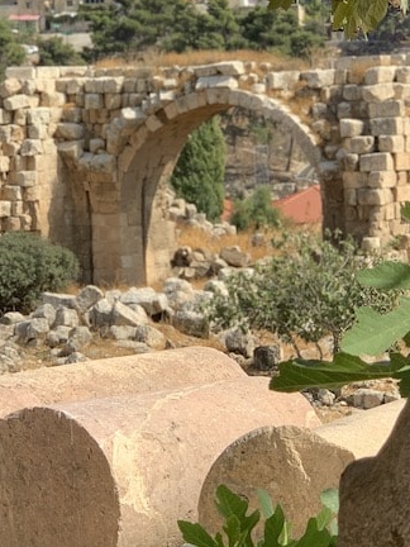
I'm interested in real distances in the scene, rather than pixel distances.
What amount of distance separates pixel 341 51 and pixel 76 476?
30.8 m

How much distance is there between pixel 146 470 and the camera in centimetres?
539

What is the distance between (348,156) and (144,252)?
3746mm

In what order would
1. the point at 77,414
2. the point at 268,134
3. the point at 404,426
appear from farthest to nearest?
the point at 268,134 → the point at 77,414 → the point at 404,426

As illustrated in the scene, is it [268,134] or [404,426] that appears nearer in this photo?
[404,426]

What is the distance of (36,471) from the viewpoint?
550 centimetres

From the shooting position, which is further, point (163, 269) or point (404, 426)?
point (163, 269)

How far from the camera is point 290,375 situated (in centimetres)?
135

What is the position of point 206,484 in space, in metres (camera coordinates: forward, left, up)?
(5.07, -0.01, -0.79)

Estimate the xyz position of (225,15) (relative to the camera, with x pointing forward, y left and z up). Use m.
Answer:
(39.99, -0.63, 7.76)

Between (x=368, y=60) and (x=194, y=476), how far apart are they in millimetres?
12653

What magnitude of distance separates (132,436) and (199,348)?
1.63 m

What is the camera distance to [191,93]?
707 inches

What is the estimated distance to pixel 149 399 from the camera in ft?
19.0

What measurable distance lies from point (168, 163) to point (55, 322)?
6.36 m

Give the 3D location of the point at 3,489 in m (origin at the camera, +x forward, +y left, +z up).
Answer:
(5.66, 0.85, -0.91)

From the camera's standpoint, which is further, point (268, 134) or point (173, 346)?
point (268, 134)

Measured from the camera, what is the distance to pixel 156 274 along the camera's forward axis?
18.7 metres

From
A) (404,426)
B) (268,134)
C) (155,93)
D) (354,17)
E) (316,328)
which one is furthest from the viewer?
(268,134)

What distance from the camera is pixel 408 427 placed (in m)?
1.12

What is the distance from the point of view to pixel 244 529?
204 centimetres

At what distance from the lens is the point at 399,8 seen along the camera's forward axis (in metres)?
3.21

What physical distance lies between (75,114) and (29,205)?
5.05ft
